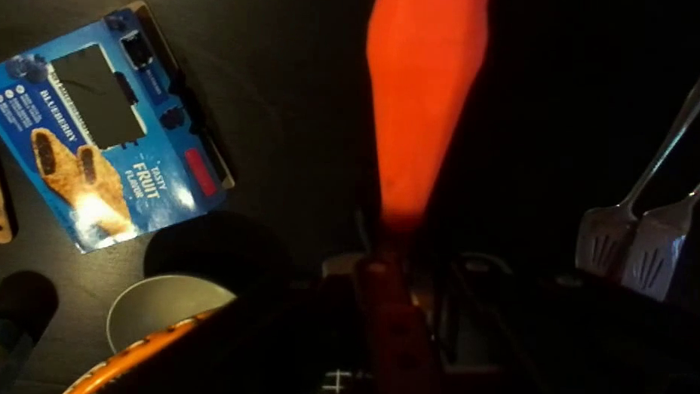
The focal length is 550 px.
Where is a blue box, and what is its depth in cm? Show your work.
Position in the image: (106, 128)
Edges: (54, 39), (147, 232)
Size in the image = √((147 − 54)² + (232 − 39)²) = 214 px
True size ≈ 19.6 cm
Depth = focal length × true size ÷ size in the image = 550 × 19.6 ÷ 214 = 50.4 cm
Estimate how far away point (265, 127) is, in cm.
53.8
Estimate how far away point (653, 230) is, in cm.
57.0
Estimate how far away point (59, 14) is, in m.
0.494
